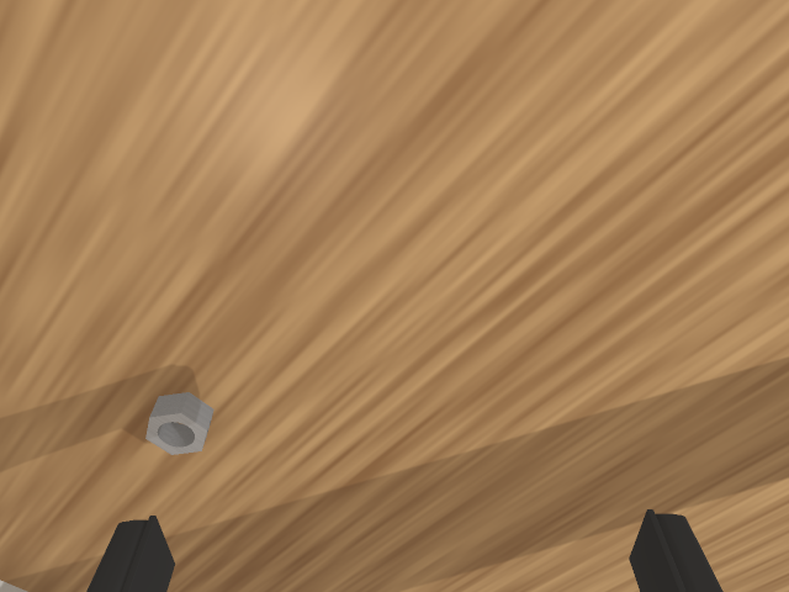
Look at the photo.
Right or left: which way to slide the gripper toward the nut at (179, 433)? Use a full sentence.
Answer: For alignment with the nut at (179, 433), the direction of travel is left.
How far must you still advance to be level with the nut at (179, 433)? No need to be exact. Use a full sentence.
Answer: The forward offset of the nut at (179, 433) from the gripper's fingertips along the approach axis is 8 cm.
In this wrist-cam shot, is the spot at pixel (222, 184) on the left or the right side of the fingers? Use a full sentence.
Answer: From the hand's current position, the spot at pixel (222, 184) is to the left.
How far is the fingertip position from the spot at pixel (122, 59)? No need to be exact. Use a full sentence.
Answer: Measured from the fingertips, the spot at pixel (122, 59) is 13 cm away.
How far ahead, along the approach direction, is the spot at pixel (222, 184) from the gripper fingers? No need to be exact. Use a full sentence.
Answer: Along the gripper's pointing direction, the spot at pixel (222, 184) lies ahead of the fingertips by 9 cm.
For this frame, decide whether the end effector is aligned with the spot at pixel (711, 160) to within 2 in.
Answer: no
